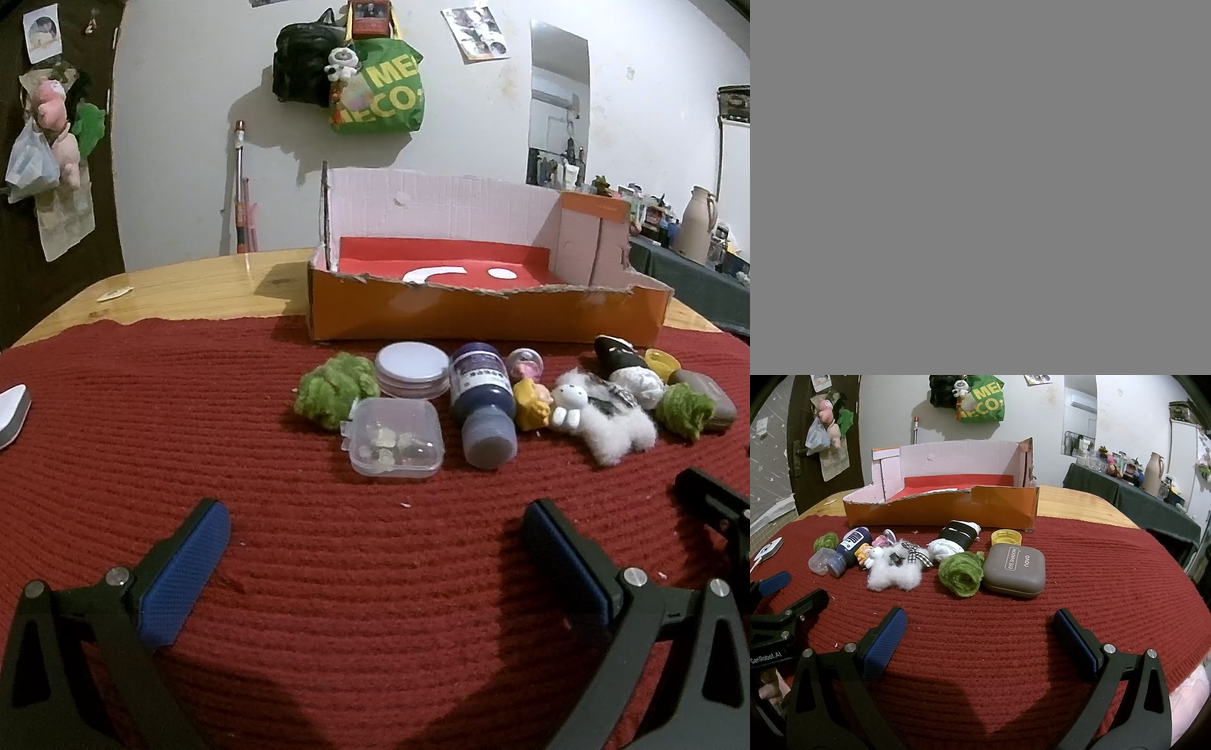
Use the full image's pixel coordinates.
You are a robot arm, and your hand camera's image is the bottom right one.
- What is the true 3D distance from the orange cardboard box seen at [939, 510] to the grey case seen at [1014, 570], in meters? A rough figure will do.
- As the crow flies, the orange cardboard box seen at [939, 510] to the grey case seen at [1014, 570] is 0.12 m.
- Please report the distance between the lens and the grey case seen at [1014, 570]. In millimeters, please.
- The grey case seen at [1014, 570] is at a depth of 128 mm.
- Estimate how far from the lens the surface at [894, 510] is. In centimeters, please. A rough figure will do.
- The depth of the surface at [894, 510] is 19 cm.
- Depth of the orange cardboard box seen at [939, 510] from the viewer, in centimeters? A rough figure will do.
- In this image, the depth of the orange cardboard box seen at [939, 510] is roughly 20 cm.
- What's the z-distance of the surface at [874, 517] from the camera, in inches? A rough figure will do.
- Measured from the camera, the surface at [874, 517] is 8 in away.
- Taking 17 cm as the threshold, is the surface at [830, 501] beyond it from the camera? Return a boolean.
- true
